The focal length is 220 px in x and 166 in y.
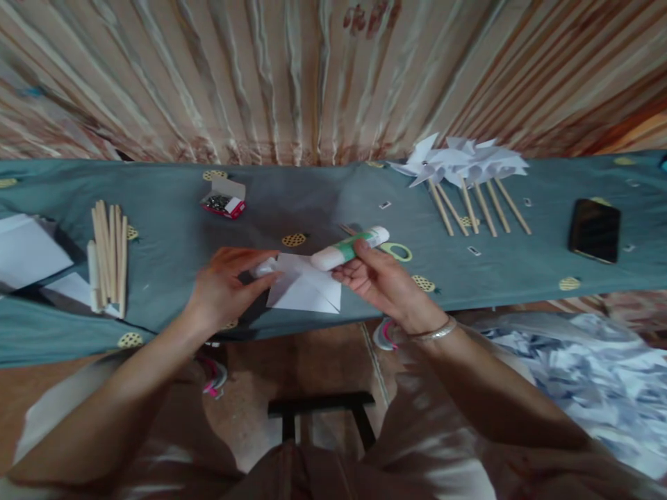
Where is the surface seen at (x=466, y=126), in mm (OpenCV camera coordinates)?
(390, -486, 735)

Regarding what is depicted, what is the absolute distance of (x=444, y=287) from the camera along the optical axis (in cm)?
35.5

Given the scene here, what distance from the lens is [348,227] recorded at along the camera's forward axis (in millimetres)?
368

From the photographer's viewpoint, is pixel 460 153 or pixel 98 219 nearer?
pixel 98 219

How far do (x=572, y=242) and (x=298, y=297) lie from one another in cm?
49.8

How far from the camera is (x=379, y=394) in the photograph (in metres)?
0.65

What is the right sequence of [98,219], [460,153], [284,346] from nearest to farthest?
[98,219] → [460,153] → [284,346]

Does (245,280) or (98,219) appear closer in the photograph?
(245,280)

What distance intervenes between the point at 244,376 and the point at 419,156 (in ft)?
2.75

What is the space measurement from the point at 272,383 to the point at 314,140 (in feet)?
3.04

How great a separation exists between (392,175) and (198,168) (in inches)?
13.35

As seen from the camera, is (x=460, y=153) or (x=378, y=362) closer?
(x=460, y=153)

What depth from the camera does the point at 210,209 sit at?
32.4 centimetres

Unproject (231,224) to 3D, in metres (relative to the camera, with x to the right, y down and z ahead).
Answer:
(-0.158, -0.053, 0.328)

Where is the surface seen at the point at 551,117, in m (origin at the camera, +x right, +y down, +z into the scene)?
(0.711, -0.580, 0.852)

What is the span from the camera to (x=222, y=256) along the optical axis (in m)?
0.23

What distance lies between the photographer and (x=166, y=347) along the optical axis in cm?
18.4

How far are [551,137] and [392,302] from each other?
114.7 cm

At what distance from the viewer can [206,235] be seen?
315 mm

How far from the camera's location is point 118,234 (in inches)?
11.31

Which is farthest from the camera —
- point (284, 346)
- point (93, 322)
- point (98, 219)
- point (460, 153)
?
point (284, 346)

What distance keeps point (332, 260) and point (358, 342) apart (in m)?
0.60

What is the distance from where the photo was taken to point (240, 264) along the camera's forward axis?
22.2cm
